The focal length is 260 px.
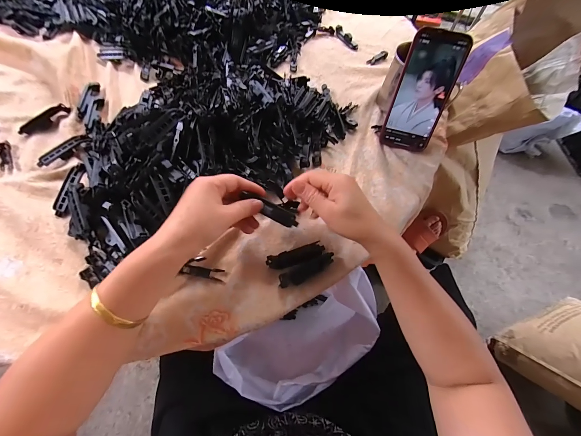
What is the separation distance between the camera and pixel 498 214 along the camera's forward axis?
1106 mm

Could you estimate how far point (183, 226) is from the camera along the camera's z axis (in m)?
0.243

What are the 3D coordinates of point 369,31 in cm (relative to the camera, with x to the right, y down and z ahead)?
(17.5, -41.3, 57.8)

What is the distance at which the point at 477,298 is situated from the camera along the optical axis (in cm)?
102.1

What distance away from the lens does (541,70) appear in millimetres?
450

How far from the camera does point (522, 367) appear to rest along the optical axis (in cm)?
91.7

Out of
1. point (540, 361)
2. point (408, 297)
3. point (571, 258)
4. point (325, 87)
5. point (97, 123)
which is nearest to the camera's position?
point (408, 297)

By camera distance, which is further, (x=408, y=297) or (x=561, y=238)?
(x=561, y=238)

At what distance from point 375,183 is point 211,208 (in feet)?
0.817

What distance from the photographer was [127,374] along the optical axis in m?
0.897

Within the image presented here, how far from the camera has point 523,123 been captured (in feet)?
1.323

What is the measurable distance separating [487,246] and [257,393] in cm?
110.0

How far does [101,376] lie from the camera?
0.789 feet

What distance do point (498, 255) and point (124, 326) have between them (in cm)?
131.8

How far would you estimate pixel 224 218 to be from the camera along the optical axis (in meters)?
0.268

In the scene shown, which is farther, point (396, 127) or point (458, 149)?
point (458, 149)

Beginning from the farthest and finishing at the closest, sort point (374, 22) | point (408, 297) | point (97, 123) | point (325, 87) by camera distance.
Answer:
point (374, 22) → point (325, 87) → point (97, 123) → point (408, 297)

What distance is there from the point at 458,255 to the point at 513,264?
0.485 metres

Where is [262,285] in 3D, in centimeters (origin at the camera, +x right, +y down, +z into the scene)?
(-3.4, 8.2, 31.8)

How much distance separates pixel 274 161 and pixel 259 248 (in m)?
0.123

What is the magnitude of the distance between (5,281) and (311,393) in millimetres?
502

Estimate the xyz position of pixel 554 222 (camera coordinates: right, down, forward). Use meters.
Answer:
(1.043, 0.019, 1.031)

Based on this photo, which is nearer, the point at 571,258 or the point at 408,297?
the point at 408,297
